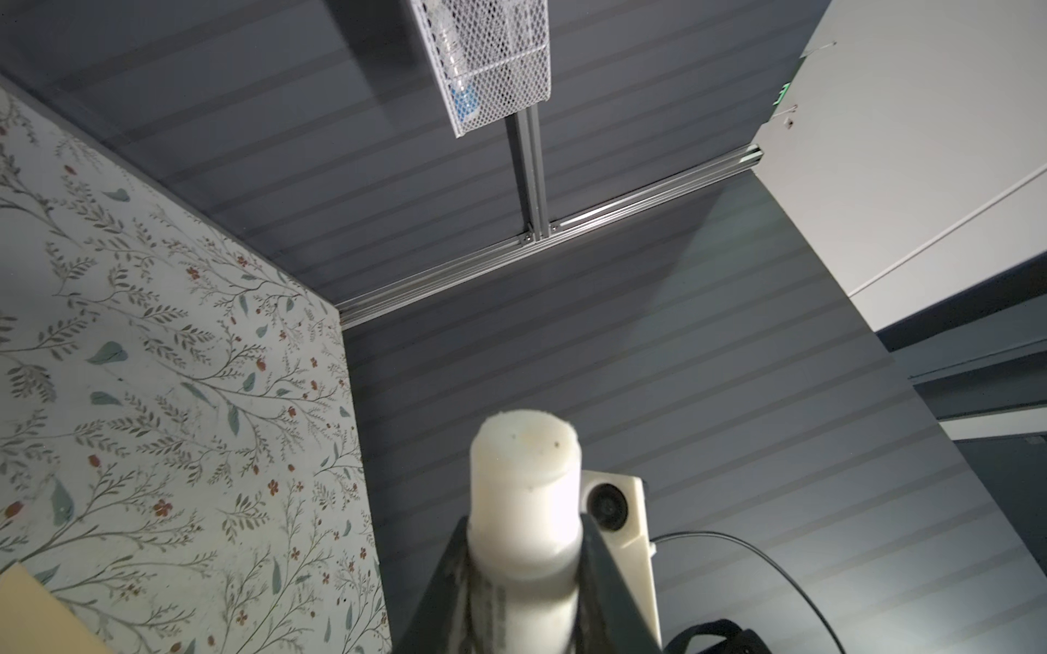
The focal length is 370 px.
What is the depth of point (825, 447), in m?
0.595
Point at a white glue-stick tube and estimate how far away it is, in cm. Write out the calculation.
Pixel: (525, 453)
Endpoints: (467, 532), (581, 532)
Size in the image = 581 − 467 = 114 px
Actual size ≈ 2.3 cm
Distance = focal length × actual size ÷ size in the image = 370 × 2.3 ÷ 114 = 7.5 cm
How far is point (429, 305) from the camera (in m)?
0.783
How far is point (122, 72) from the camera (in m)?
0.355
